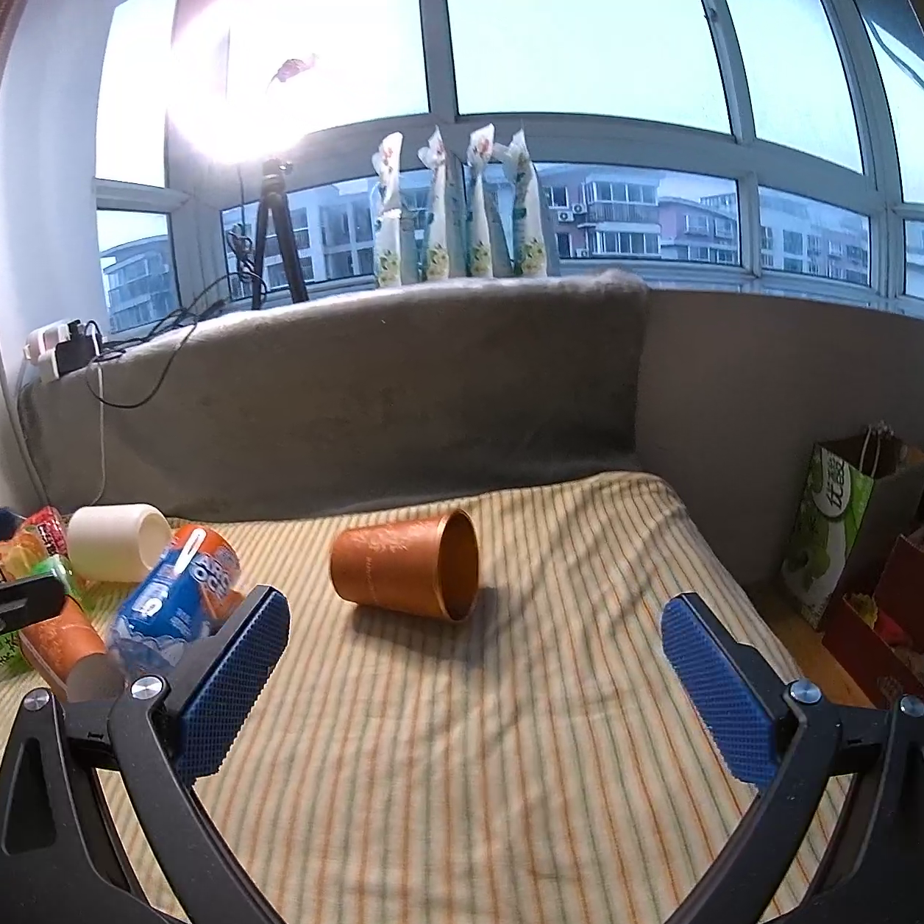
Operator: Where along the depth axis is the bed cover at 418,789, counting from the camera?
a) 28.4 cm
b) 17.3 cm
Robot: b
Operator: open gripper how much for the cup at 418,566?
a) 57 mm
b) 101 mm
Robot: a
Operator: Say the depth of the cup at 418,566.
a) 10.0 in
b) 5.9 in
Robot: a
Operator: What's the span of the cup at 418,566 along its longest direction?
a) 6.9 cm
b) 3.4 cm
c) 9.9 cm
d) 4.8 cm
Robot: c
